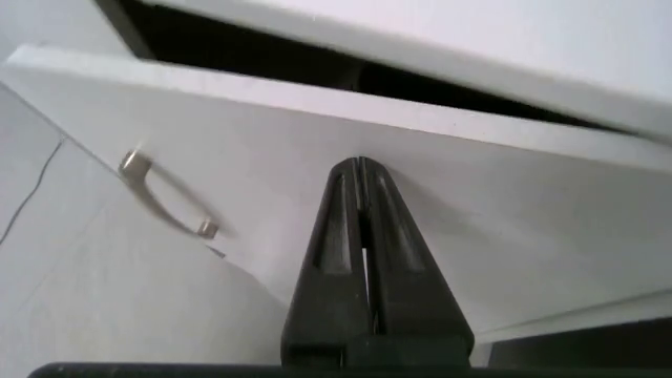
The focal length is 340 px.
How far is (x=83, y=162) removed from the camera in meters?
1.008

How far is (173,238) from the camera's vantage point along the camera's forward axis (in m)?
0.872

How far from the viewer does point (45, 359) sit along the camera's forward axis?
2.580 feet

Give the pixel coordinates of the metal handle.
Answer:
(152,202)
